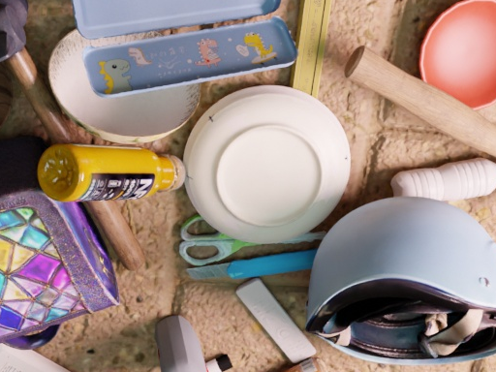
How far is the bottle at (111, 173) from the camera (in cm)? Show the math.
Edge pixels: (36, 173), (185, 173)
Physical size parallel to the image plane ≈ 14.6 cm
Size in the image = 185 − 36 = 149 px
Focal length ≈ 890 px
Distance from the camera = focal length × physical size ÷ size in the image = 890 × 14.6 ÷ 149 = 87.2 cm
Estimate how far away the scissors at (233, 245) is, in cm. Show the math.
Edge pixels: (185, 220), (319, 240)
Physical size parallel to the image plane ≈ 15.5 cm
Size in the image = √((319 − 185)² + (240 − 220)²) = 135 px
Distance from the camera = focal length × physical size ÷ size in the image = 890 × 15.5 ÷ 135 = 102.2 cm
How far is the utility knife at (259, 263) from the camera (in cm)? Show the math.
Edge pixels: (189, 277), (314, 258)
Physical size parallel to the image plane ≈ 14.5 cm
Size in the image = √((314 − 189)² + (277 − 258)²) = 126 px
Distance from the camera = focal length × physical size ÷ size in the image = 890 × 14.5 ÷ 126 = 102.4 cm
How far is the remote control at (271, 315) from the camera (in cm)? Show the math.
Edge pixels: (243, 282), (305, 358)
Physical size parallel to the image plane ≈ 11.7 cm
Size in the image = √((305 − 243)² + (358 − 282)²) = 98 px
Distance from the camera = focal length × physical size ÷ size in the image = 890 × 11.7 ÷ 98 = 106.3 cm
